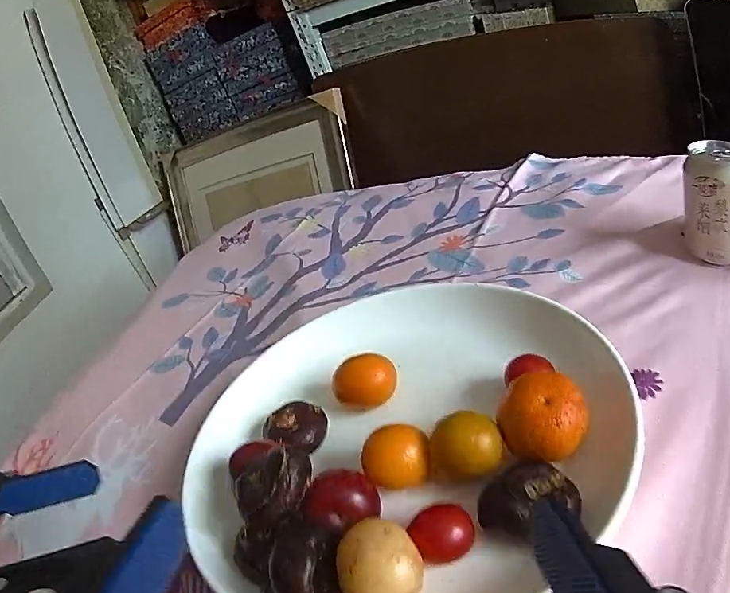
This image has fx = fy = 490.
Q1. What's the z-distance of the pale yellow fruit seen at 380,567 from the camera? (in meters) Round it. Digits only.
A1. 0.17

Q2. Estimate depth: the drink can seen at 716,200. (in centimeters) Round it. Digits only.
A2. 30

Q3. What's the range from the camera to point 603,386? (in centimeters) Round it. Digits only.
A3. 24

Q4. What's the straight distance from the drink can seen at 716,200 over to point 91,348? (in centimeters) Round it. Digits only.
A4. 149

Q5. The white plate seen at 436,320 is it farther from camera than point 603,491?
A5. yes

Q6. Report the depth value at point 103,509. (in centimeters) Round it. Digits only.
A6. 31

